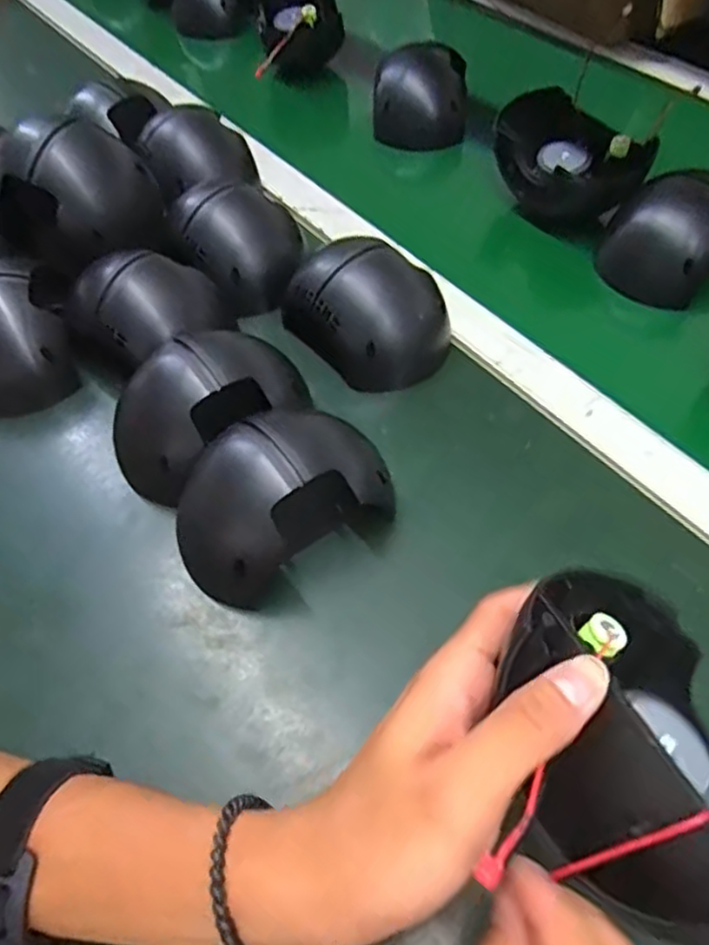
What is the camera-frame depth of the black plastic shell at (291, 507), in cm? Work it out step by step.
Edge pixels: (185, 567), (375, 446)
Actual size parallel to the image plane ≈ 12.9 cm
Size in the image = √((375 − 185)² + (567 − 446)²) = 225 px
Focal length ≈ 680 px
Distance = focal length × actual size ÷ size in the image = 680 × 12.9 ÷ 225 = 39.0 cm
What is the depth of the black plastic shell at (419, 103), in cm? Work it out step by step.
Edge pixels: (421, 41), (420, 152)
Actual size parallel to the image plane ≈ 10.9 cm
Size in the image = √((421 − 420)² + (152 − 41)²) = 111 px
Distance = focal length × actual size ÷ size in the image = 680 × 10.9 ÷ 111 = 66.8 cm
